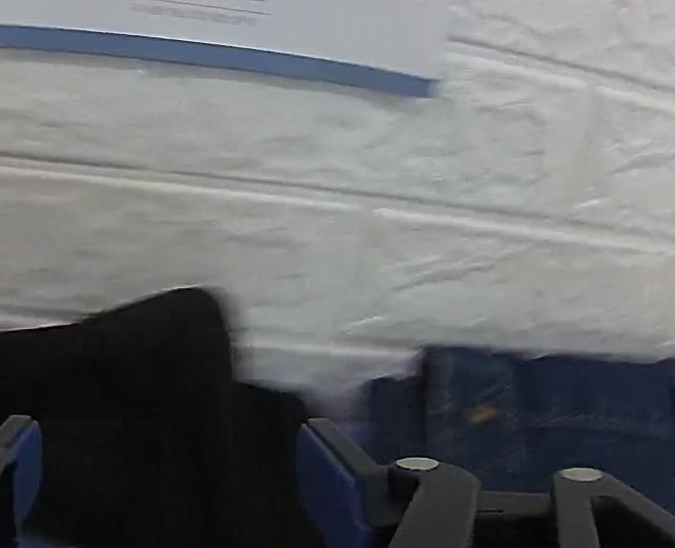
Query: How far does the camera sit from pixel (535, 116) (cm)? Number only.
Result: 33.5
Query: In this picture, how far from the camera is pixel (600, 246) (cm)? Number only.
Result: 37.6
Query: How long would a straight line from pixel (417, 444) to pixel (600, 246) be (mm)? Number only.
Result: 157
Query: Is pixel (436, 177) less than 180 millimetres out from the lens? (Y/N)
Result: N
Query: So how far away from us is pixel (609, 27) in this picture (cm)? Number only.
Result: 32.1
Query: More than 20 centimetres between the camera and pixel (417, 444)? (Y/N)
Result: Y
